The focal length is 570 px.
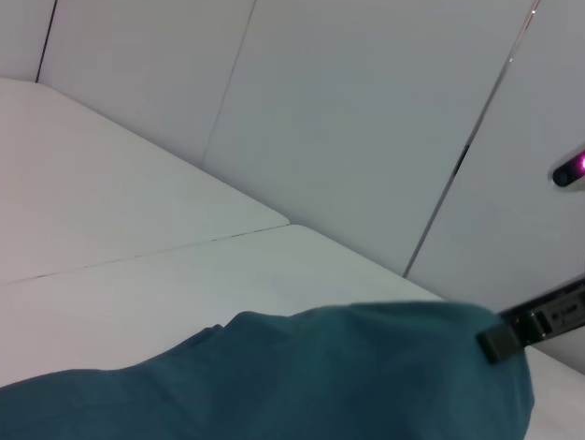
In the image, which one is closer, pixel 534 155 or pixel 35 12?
pixel 534 155

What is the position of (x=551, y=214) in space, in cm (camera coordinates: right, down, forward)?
(33.2, -0.7, 74.2)

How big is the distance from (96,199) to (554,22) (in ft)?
1.95

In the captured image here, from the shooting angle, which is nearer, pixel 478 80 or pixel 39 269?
pixel 39 269

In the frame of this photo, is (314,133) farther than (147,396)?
Yes

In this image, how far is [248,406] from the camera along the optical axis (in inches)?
14.86

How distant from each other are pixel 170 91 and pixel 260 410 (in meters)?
0.72

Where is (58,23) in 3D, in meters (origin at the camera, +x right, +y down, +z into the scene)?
(-0.431, -0.361, 1.056)

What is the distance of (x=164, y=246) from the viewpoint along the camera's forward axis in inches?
23.83

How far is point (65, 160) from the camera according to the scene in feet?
2.44

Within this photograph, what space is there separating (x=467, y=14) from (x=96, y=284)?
0.58 metres

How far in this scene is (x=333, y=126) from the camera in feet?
2.81

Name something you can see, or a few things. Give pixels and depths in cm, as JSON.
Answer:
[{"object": "shirt", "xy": [301, 388], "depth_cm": 38.5}]

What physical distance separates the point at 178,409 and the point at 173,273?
0.21 meters

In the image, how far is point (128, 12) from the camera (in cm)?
99.4

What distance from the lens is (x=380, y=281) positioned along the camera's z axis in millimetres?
775

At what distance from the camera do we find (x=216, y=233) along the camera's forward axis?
2.316 ft

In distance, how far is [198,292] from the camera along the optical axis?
537 mm
